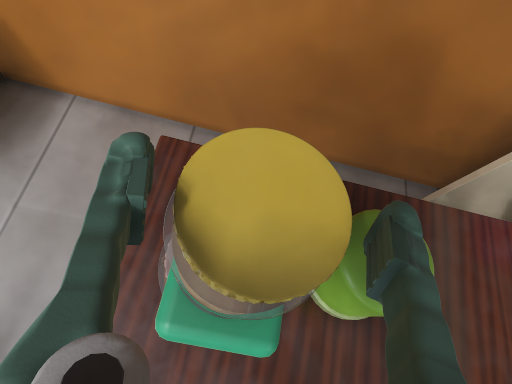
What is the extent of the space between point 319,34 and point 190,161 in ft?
2.094

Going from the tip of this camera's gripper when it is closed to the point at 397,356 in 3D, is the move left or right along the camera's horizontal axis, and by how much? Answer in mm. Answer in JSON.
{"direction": "right", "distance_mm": 34}

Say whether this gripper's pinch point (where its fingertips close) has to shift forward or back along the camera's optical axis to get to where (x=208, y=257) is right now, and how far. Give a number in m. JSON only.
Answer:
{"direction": "back", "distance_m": 0.024}

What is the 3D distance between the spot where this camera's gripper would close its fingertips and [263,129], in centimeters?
3.0

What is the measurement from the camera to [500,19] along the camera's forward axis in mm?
558

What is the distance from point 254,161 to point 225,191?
0.064ft

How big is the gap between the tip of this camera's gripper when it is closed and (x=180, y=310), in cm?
11.8

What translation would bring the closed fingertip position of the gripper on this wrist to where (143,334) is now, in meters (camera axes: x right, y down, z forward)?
(-0.138, 0.167, 0.217)

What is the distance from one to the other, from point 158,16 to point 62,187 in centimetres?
55.0

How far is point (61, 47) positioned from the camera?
2.648 ft

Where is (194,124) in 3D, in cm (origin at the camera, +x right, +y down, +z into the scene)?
(-21.1, -23.2, 102.6)

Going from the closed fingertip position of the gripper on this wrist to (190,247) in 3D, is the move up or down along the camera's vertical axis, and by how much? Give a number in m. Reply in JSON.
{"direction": "down", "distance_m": 0.020}

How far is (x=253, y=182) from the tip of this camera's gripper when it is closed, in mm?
12

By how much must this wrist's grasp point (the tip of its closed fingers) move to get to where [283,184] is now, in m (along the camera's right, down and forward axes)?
(0.007, -0.004, -0.006)

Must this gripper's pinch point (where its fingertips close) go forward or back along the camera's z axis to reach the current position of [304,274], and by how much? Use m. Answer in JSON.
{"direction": "back", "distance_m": 0.020}

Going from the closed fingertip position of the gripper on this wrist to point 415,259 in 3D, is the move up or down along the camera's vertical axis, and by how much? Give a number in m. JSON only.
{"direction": "down", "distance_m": 0.023}

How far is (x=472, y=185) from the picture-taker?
2.633 feet

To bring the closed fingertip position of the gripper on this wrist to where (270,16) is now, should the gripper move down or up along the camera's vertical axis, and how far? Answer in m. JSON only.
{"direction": "up", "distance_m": 0.371}

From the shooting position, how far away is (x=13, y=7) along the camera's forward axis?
0.716 m

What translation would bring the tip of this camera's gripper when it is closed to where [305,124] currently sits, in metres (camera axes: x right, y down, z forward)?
(0.149, -0.211, 0.791)
